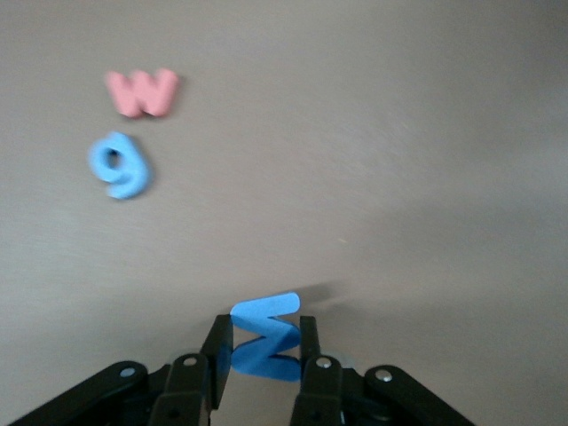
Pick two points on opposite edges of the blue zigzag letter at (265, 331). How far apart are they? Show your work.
Actual span ~ 3.5 cm
Edge pixels: (265, 298), (266, 377)
Span in pixels = sqrt((266 - 265)**2 + (377 - 298)**2) = 79 px
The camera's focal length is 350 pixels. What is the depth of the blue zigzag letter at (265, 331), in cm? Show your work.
Distance from the camera = focal length * actual span / span in pixels = 350 * 3.5 / 79 = 15.5 cm
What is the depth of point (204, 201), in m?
0.187
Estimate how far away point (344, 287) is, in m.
0.183
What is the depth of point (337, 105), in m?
0.187
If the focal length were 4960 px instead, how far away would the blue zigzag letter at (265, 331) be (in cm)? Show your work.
Distance from the camera = focal length * actual span / span in pixels = 4960 * 3.5 / 79 = 219.7 cm
